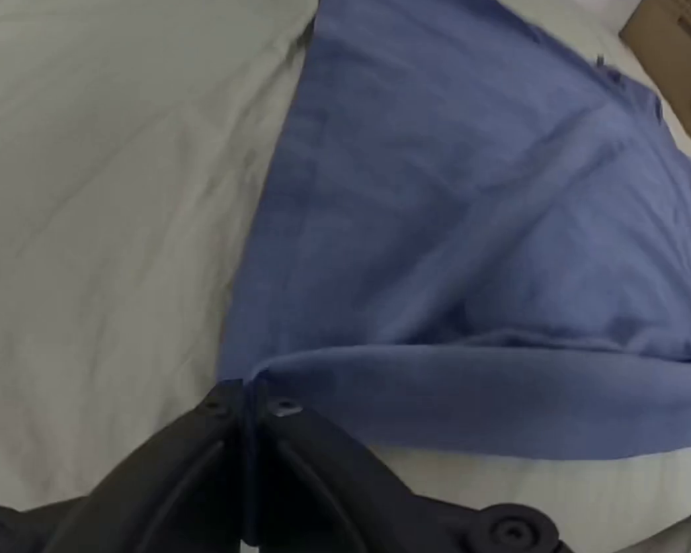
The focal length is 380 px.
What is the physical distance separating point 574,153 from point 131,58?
1.028 ft

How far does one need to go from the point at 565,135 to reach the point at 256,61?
247 mm

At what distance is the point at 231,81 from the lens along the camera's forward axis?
16.6 cm

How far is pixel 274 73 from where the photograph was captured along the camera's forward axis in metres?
0.18

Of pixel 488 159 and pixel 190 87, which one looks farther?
pixel 488 159

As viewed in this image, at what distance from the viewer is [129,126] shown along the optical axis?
5.44 inches

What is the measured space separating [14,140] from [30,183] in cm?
2.8

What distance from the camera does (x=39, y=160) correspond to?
118mm

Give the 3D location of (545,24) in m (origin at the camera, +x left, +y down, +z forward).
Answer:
(-0.292, -0.313, 0.392)

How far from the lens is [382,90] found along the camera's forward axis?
21.8 cm

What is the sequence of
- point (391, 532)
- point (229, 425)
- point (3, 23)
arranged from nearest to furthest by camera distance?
1. point (391, 532)
2. point (229, 425)
3. point (3, 23)

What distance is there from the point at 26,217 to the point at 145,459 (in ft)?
0.38

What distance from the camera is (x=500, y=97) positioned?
25.9cm

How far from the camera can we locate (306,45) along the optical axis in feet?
0.67

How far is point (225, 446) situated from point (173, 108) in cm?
14.6

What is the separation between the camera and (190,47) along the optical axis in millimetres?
164

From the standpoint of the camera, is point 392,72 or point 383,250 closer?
point 383,250

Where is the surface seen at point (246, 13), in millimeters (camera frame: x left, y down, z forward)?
(54, -166, 192)

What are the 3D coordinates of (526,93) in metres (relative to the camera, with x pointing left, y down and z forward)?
(-0.161, -0.144, 0.275)

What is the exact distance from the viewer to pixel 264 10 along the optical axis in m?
0.20

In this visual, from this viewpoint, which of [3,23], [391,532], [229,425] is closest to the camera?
[391,532]

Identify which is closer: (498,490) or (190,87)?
(190,87)

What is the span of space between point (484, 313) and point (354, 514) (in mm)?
142
